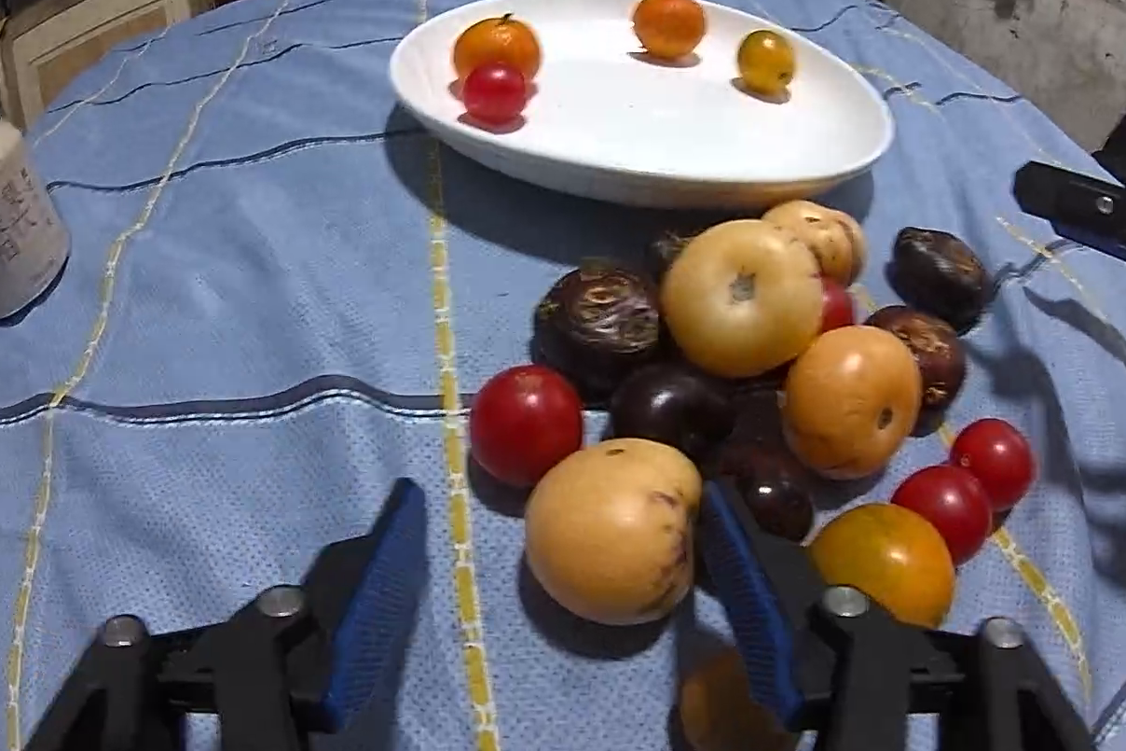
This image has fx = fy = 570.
Turn the image upside down: which of the yellow-orange fruit seen at (x=613, y=530) or the red tomato seen at (x=495, y=91) would now appear lower? The red tomato
Imagine walking toward the camera from a point far beyond both objects along its line of sight. Which would you reach first, the yellow-orange fruit seen at (x=613, y=530) or the red tomato seen at (x=495, y=91)? The red tomato
If this were one lens of a stereo pair, which would show the larger disparity between left and right images: the yellow tomato seen at (x=765, y=62) or the yellow-orange fruit seen at (x=613, y=530)? The yellow-orange fruit
Would the yellow tomato seen at (x=765, y=62) have to shift right in the image to move horizontally toward the red tomato seen at (x=495, y=91)? No
If this photo were printed and then turned round through a full circle, which side would the yellow tomato seen at (x=765, y=62) be on, left or right? Right
